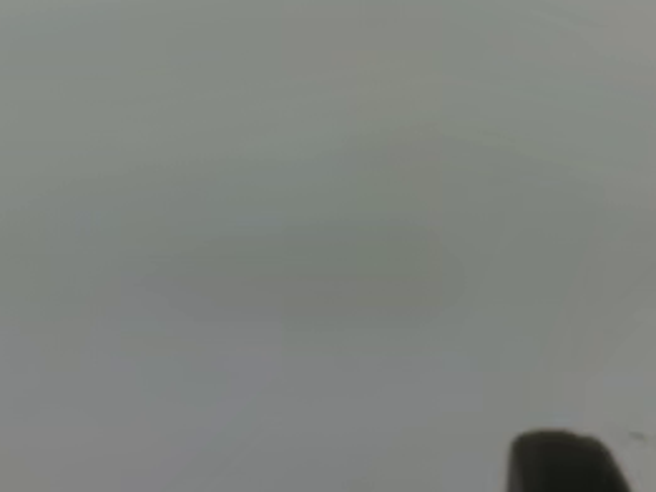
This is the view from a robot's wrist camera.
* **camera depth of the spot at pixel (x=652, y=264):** 502 mm
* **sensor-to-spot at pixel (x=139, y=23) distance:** 535 mm
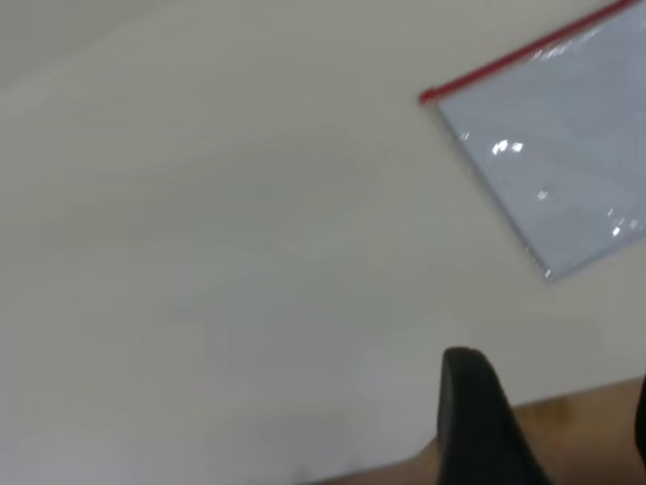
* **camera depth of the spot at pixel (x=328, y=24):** 681 mm
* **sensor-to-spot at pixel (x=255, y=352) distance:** 576 mm
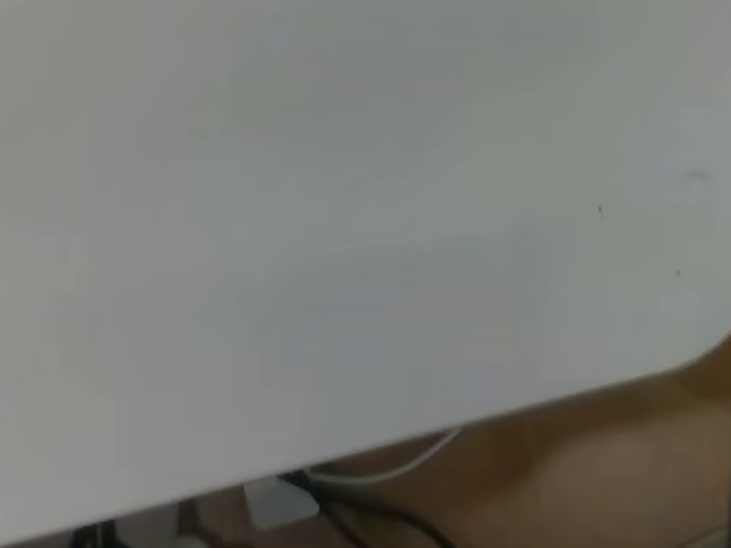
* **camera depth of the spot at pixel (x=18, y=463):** 453 mm
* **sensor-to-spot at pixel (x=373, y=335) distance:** 447 mm
